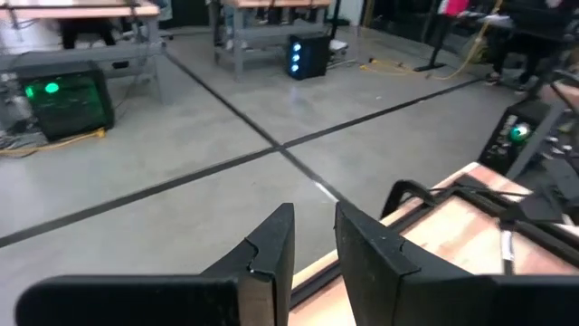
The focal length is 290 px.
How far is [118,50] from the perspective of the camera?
8.249 ft

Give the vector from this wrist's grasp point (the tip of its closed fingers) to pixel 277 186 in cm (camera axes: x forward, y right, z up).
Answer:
(194.4, -10.8, -12.8)

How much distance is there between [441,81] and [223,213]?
3766mm

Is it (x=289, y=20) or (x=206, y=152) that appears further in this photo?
(x=289, y=20)

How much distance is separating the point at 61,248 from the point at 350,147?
6.836 ft

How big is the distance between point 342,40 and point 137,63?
3677mm

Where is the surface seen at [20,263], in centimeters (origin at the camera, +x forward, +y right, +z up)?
(141.3, -132.1, -47.3)

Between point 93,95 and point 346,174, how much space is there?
6.868 feet

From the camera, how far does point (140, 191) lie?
1896 mm

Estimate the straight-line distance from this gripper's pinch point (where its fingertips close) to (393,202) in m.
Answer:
0.637

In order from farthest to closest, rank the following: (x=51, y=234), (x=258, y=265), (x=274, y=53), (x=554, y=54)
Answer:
1. (x=274, y=53)
2. (x=554, y=54)
3. (x=51, y=234)
4. (x=258, y=265)

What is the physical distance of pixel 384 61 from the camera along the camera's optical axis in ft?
15.748

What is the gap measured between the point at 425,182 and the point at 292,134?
1.172 m

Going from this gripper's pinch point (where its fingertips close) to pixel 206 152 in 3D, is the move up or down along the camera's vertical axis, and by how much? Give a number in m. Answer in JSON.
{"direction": "up", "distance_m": 0.124}

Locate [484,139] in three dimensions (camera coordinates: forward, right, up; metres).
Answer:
(2.815, 1.874, 0.252)

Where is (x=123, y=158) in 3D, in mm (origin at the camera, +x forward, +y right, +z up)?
(2170, -1251, 59)

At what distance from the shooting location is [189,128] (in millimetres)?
2592

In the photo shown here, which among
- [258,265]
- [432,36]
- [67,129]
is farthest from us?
[432,36]

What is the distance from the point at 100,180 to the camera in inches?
76.57

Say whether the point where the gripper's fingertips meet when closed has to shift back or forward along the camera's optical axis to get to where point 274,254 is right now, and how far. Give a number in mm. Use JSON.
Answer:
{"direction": "back", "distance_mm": 43}

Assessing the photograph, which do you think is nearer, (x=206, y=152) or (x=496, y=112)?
(x=206, y=152)

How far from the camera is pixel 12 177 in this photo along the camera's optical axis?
189.6 cm

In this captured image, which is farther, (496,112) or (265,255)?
(496,112)

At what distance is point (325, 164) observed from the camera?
231.6 cm

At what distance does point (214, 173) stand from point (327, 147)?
3.219 feet

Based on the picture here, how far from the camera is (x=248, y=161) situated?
7.444ft

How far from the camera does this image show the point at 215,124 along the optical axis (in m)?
2.692
